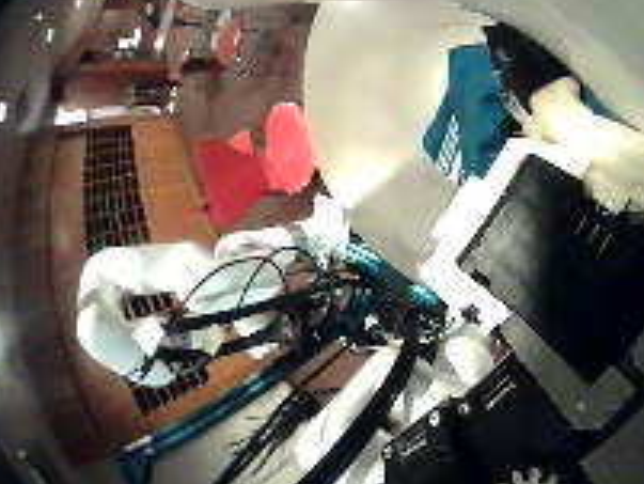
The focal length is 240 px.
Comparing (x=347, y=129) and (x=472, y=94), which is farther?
(x=347, y=129)

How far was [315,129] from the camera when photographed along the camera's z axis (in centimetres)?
55.8

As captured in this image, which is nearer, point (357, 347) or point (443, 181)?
point (443, 181)

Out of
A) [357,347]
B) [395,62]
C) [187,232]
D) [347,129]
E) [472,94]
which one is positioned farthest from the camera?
[187,232]

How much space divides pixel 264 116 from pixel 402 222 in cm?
194.6

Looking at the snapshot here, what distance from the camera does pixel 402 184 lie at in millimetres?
432

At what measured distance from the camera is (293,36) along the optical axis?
5.022 ft

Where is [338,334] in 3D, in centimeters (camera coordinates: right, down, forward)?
(4.4, 31.5, 79.8)

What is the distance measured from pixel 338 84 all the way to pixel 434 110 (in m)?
0.240

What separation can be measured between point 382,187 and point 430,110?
0.176 meters

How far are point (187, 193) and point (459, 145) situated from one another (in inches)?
147.15

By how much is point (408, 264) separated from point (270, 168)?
105.1 centimetres

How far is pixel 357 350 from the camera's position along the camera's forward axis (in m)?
0.804

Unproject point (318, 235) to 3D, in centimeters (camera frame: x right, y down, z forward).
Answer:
(-0.9, -1.6, 63.1)

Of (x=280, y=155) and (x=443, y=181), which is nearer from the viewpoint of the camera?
(x=443, y=181)

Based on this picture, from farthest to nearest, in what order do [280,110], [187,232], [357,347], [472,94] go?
[187,232]
[280,110]
[357,347]
[472,94]

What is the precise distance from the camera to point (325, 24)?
0.457m

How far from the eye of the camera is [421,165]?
0.393m

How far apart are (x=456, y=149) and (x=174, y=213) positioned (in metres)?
3.577

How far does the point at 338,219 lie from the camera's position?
65.5 cm

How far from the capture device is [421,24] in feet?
1.015

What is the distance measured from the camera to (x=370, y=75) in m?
0.416

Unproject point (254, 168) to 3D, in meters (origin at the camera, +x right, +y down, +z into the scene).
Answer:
(-0.373, -0.388, 1.284)
